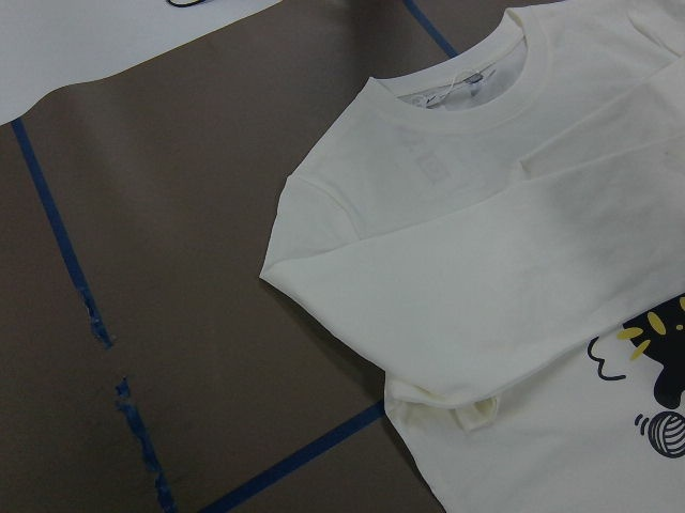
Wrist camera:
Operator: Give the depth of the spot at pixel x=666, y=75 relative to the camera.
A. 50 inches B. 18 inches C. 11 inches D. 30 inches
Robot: B
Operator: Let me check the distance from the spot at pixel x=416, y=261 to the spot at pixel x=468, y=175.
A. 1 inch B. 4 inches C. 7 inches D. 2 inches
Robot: B
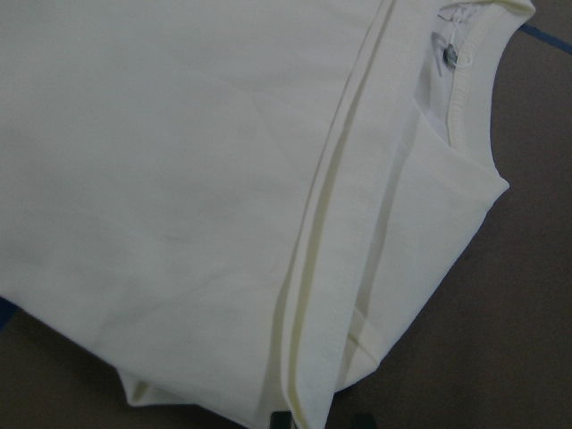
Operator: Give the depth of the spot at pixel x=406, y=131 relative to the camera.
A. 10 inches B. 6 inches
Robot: A
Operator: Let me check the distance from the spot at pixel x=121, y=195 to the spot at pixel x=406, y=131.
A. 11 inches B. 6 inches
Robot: B
